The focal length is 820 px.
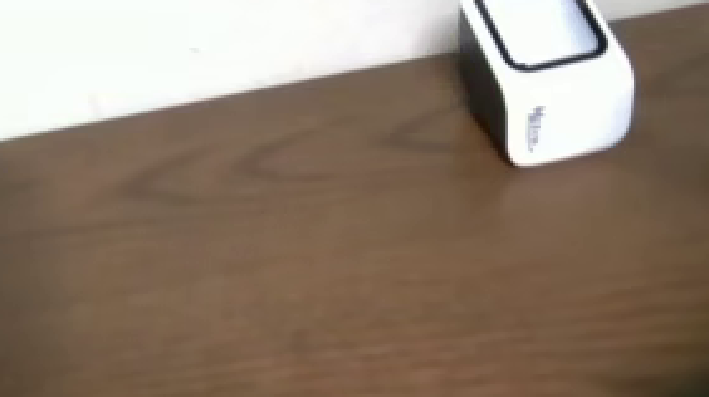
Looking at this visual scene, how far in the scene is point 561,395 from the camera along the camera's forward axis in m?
0.441

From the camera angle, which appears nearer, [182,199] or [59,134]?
[182,199]

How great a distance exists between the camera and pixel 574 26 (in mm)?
585

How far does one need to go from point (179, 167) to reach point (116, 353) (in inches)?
7.05

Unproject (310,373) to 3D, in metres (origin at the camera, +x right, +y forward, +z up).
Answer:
(-0.026, 0.456, -0.099)

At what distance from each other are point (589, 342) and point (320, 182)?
0.214m

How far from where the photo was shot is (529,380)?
0.450 m

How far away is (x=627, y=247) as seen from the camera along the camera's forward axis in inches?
20.61

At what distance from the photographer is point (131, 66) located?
64.3 centimetres

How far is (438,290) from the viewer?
50.3 centimetres

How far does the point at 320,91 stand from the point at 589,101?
212 millimetres

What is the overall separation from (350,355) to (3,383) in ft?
0.677

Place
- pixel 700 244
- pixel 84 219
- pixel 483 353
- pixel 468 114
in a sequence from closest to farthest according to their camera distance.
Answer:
pixel 483 353
pixel 700 244
pixel 84 219
pixel 468 114

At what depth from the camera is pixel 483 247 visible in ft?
1.732

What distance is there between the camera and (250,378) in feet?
1.492

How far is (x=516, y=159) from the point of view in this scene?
57.7cm

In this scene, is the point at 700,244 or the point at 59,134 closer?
the point at 700,244

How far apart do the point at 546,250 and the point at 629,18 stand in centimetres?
29.3

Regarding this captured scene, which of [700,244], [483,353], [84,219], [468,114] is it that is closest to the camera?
[483,353]

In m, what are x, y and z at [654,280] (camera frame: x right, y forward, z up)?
(0.172, 0.503, -0.049)

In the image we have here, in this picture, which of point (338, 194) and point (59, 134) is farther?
point (59, 134)

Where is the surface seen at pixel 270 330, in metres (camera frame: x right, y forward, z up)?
(-0.051, 0.481, -0.079)

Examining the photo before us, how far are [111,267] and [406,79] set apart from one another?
0.288 metres
